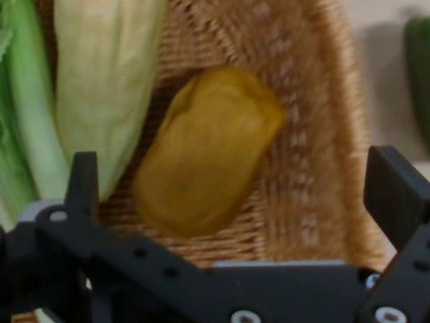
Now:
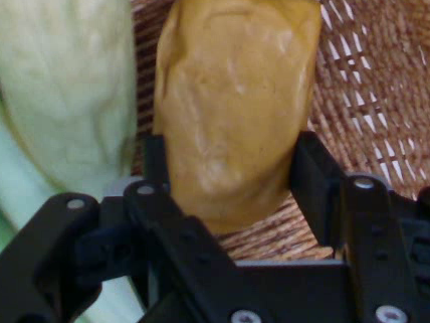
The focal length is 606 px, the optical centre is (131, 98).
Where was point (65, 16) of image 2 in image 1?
[109, 59]
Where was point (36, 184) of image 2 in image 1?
[58, 162]
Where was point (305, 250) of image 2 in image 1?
hidden
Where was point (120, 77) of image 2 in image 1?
[133, 109]
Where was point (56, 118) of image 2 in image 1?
[84, 121]
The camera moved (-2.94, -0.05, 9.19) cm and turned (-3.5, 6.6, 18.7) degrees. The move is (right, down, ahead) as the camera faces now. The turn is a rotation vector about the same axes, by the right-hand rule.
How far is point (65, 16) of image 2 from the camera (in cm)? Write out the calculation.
In image 1: (109, 59)
Lens distortion: small
With the camera's turn undone = (109, 59) rotated by (3.5, -6.6, -18.7) degrees = (22, 42)
Shift in x = 22 - 65 = -43 px
Pixels from centre = 22 - 131 = -109 px
Depth = (focal length * move right - pixels from centre * move ahead) / shift = (606 * (-2.94) - (-109) * 9.19) / (-43) = (-1781.64 - (-1001.71)) / (-43) = -779.93 / (-43) = 18.1 cm
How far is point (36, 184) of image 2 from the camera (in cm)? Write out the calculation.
In image 1: (58, 162)
Lens distortion: small
With the camera's turn undone = (58, 162) rotated by (3.5, -6.6, -18.7) degrees = (7, 158)
Shift in x = 7 - 36 = -29 px
Pixels from centre = 7 - 131 = -124 px
Depth = (focal length * move right - pixels from centre * move ahead) / shift = (606 * (-2.94) - (-124) * 9.19) / (-29) = (-1781.64 - (-1139.56)) / (-29) = -642.08 / (-29) = 22.1 cm
